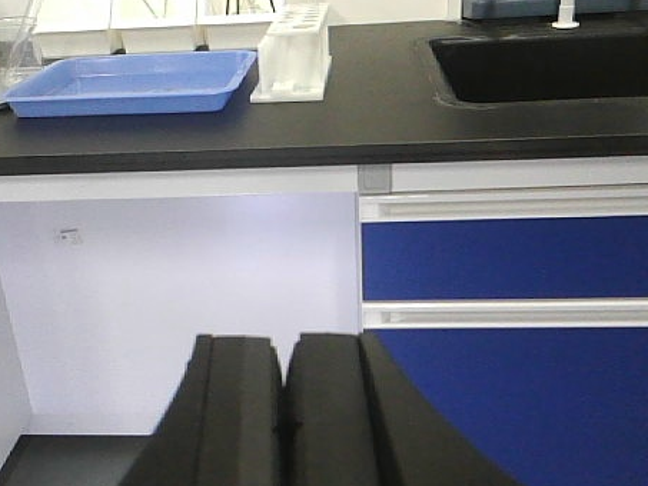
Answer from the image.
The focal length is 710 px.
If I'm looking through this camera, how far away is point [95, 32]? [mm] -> 1235 mm
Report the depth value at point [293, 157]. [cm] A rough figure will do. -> 78 cm
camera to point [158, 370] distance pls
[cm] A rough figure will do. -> 138 cm
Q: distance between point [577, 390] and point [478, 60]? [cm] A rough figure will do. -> 60 cm
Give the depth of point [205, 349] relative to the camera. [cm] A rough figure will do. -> 11 cm
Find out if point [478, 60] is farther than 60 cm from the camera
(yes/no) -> Yes
